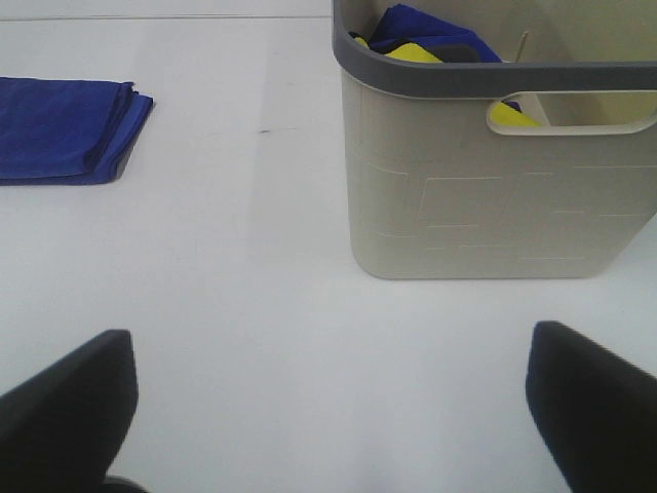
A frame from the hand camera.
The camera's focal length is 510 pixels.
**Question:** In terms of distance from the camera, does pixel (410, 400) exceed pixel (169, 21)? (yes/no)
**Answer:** No.

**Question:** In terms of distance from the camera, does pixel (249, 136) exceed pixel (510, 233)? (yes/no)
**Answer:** Yes.

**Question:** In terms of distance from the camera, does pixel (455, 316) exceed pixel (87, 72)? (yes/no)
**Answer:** No.

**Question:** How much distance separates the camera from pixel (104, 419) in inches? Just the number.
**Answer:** 4.1

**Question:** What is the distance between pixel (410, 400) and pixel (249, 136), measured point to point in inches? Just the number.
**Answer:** 12.7

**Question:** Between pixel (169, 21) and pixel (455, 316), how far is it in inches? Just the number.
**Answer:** 22.1

